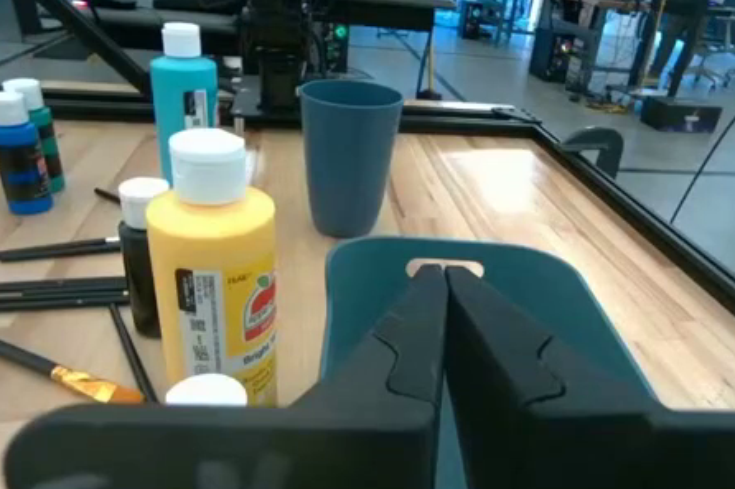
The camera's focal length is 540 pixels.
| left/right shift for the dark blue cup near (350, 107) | 0.05 m to the left. |
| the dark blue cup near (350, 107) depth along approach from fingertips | 0.31 m. |
